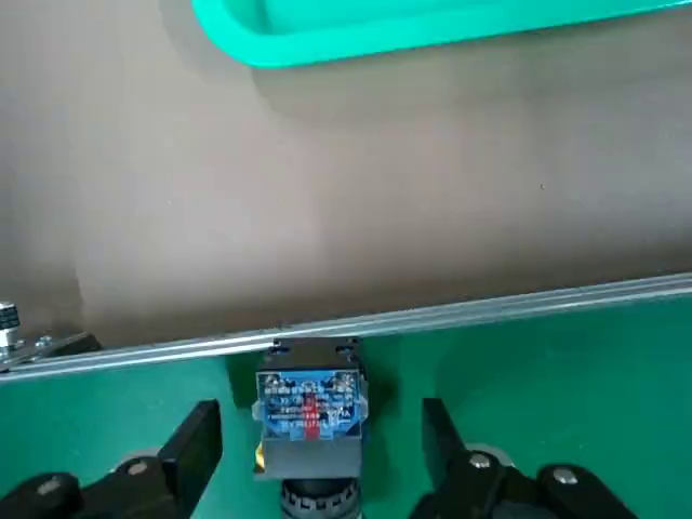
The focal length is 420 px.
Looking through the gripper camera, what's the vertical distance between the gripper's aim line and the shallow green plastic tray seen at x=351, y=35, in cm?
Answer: Around 15.1 centimetres up, I think.
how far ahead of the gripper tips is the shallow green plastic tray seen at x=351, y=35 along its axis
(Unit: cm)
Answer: 4.7 centimetres along the approach axis.
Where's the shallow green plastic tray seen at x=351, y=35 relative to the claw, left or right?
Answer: From what I can see, right.
